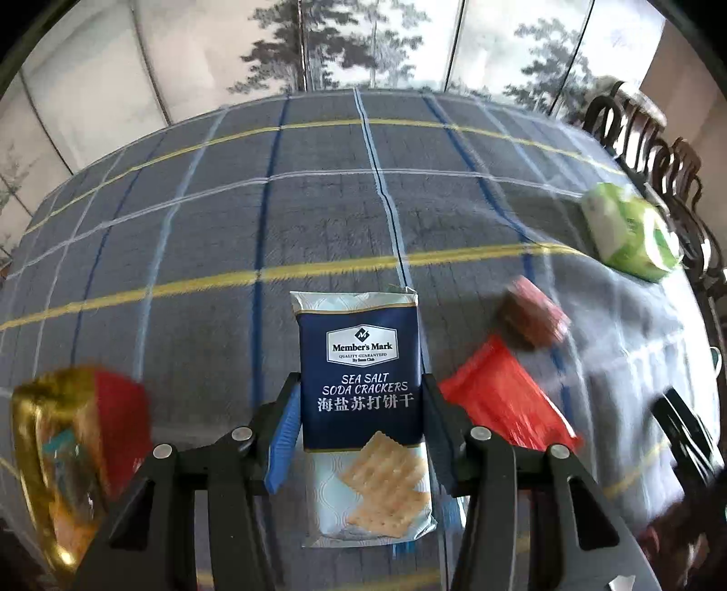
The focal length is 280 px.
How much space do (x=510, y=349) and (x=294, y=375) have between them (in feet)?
0.480

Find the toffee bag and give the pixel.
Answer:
(67, 445)

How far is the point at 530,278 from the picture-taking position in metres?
0.198

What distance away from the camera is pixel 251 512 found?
1.90 inches

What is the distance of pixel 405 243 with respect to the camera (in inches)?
8.22

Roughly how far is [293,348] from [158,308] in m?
0.121

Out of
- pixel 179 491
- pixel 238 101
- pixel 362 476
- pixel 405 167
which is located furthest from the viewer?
pixel 238 101

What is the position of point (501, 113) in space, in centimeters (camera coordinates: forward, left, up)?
(34.9, -23.9, 33.5)

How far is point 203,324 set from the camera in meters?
0.176

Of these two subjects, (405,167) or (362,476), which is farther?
(405,167)

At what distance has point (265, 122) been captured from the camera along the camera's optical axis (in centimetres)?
29.3

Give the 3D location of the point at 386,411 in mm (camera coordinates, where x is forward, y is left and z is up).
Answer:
(107, -10, -41)

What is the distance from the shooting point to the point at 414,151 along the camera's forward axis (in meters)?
0.266

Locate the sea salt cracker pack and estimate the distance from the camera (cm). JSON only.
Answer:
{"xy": [361, 390], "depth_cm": 10.9}

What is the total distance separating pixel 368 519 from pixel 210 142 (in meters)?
0.405

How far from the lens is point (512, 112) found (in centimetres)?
36.0

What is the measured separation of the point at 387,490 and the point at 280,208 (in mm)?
219

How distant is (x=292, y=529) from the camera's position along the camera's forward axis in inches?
4.85

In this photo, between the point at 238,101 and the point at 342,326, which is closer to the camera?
the point at 342,326
